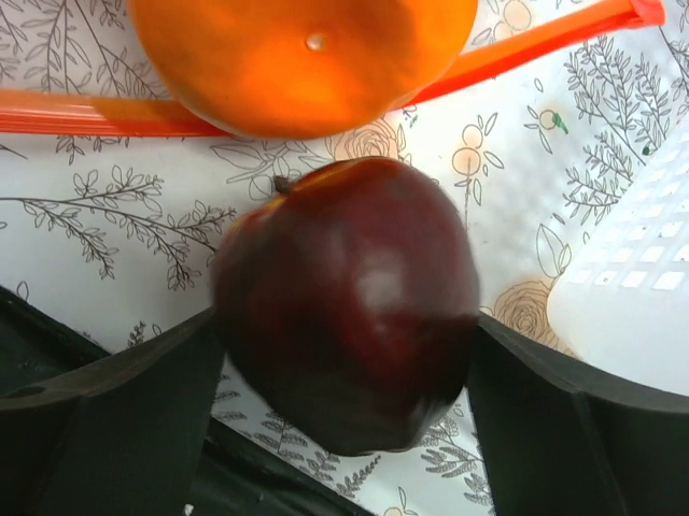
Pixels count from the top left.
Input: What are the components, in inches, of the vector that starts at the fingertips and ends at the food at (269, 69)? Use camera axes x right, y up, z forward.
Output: (-0.7, 2.6, -1.9)
